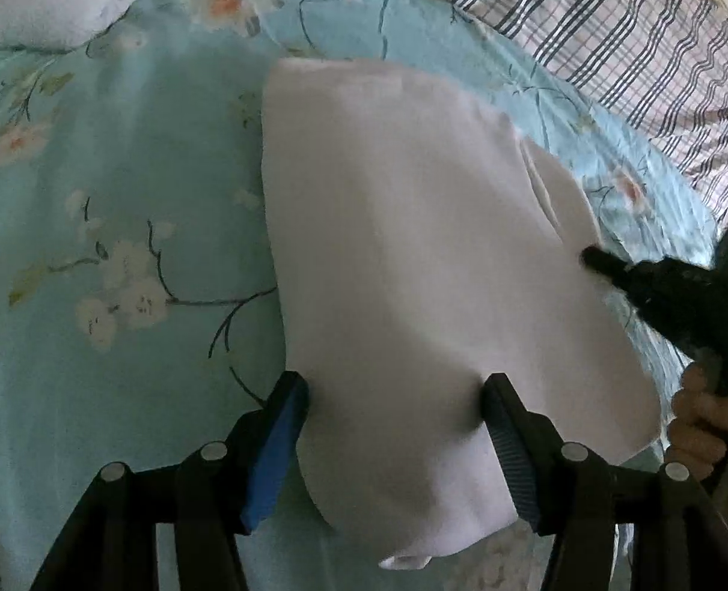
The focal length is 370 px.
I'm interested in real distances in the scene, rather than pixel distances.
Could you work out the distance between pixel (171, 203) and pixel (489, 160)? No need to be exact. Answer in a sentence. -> The segment joining pixel (171, 203) and pixel (489, 160) has a length of 181 mm.
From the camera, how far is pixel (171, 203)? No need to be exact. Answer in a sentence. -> From where the picture was taken, pixel (171, 203) is about 165 mm away.
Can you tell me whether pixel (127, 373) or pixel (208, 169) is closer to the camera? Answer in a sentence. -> Of the two, pixel (127, 373) and pixel (208, 169), the one nearest the camera is pixel (127, 373).
